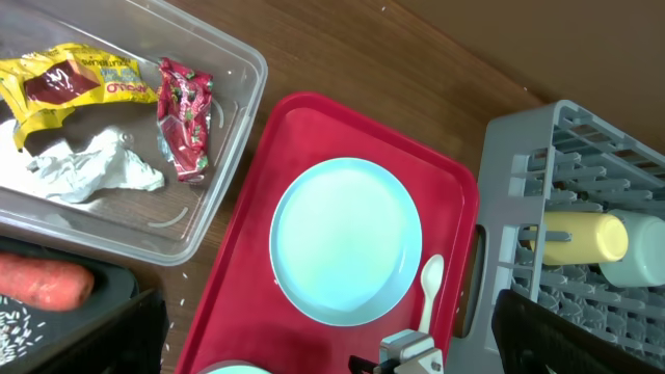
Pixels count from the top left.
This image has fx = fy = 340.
### Would cropping away the left half of the photo leave the white tissue wad in it?
(A) yes
(B) no
B

### If tape were laid horizontally from the left edge of the picture, which would it reach using less tape, the yellow cup or the red wrapper near (185,115)?
(A) the red wrapper
(B) the yellow cup
A

### To stop the yellow cup from being pushed sideways into the red wrapper near (185,115), which side of the yellow cup should a stopper go on, right or left, as the camera sees it?
(A) right
(B) left
B

### Starting at the middle of the photo, does the path to the white tissue wad head away from or towards the right border?
(A) towards
(B) away from
B

### In pixel coordinates where y counts downward from the top row, which of the yellow cup or the red wrapper near (185,115) has the smaller y value?
(A) the red wrapper
(B) the yellow cup
A

### Which half of the frame is the worse place to drop a tool that must not touch the yellow wrapper near (73,83), right or left?
(A) right
(B) left
B

